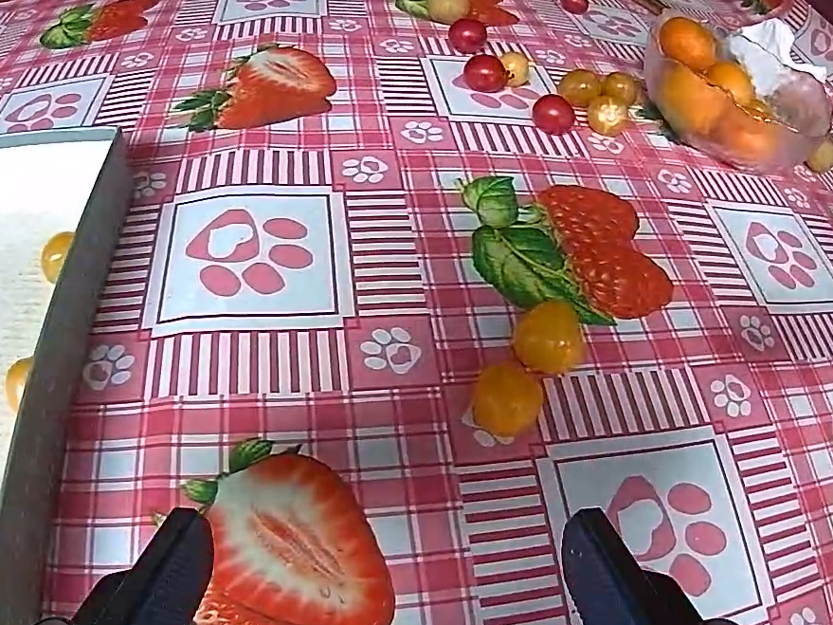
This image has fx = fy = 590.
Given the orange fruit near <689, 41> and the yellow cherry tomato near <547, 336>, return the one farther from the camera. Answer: the orange fruit
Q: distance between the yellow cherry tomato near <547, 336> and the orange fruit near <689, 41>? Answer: 233 mm
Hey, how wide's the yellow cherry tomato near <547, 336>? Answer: 23 mm
